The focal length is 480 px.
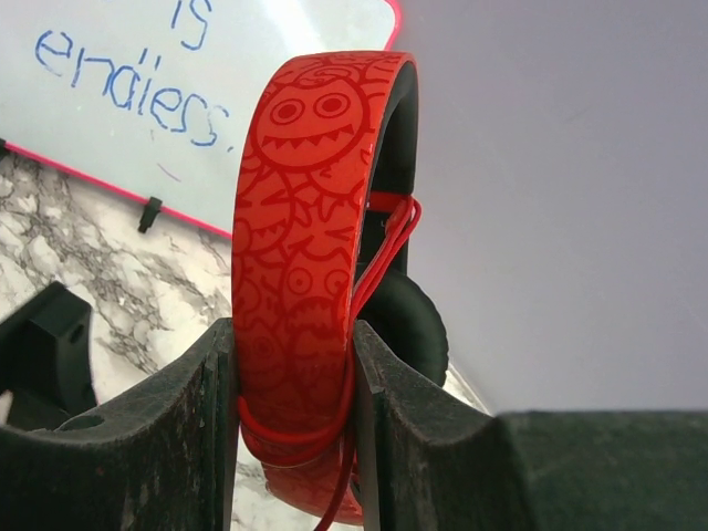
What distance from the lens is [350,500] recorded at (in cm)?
14.5

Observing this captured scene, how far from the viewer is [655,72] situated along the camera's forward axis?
41.6cm

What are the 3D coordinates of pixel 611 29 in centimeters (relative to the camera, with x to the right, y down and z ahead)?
(21.3, -19.7, 41.7)

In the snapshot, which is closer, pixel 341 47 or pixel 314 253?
pixel 314 253

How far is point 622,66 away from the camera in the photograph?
1.401 feet

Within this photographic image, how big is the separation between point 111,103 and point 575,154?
17.89 inches

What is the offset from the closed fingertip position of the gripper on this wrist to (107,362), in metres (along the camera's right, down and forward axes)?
(-0.214, 0.072, 0.284)

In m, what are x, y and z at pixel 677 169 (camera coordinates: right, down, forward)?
(0.284, -0.084, 0.445)

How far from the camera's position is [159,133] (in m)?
0.470

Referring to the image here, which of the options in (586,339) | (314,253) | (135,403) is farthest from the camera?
(586,339)

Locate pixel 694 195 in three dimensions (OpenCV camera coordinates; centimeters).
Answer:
(30.0, -6.2, 44.8)

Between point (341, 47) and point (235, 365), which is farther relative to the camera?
point (341, 47)

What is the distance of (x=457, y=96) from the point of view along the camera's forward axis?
0.519 m

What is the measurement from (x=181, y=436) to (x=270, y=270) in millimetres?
49

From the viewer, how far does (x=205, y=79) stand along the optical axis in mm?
466

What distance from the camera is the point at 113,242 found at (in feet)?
1.576

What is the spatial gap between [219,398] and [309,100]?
7.7cm

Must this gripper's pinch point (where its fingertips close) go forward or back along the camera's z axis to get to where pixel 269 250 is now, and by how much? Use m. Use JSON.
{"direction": "back", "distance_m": 0.034}

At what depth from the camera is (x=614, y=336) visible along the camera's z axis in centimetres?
56.0

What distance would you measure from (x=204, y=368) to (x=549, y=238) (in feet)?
1.672

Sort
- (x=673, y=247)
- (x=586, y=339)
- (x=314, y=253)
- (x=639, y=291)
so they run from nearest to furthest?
1. (x=314, y=253)
2. (x=673, y=247)
3. (x=639, y=291)
4. (x=586, y=339)

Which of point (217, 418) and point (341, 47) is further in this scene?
point (341, 47)

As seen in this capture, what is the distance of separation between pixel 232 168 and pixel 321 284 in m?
0.426

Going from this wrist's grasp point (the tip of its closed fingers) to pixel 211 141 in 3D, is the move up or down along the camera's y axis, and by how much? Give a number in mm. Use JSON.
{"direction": "up", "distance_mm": 149}

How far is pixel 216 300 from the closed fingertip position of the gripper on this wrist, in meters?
0.401

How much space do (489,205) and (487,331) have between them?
0.601 ft

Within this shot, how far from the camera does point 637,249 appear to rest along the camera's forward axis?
1.635 feet
